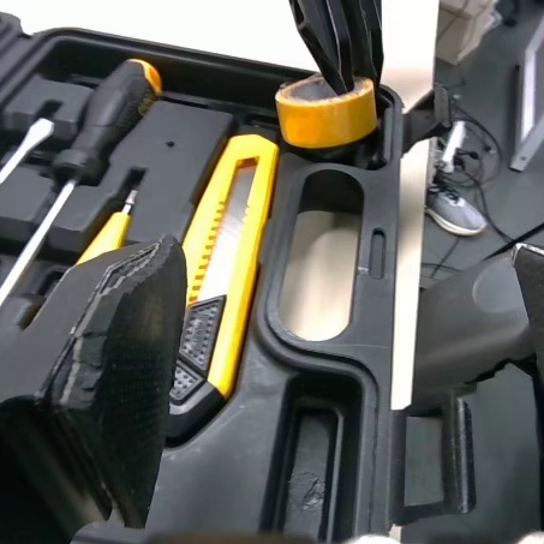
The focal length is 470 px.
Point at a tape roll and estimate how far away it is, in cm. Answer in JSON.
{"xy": [318, 117], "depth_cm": 19.9}
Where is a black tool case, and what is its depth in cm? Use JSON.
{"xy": [300, 456], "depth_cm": 15.0}
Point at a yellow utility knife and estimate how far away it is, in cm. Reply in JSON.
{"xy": [222, 239], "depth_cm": 18.9}
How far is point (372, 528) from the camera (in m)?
0.12
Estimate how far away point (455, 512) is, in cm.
11.6
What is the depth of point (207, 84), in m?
0.25
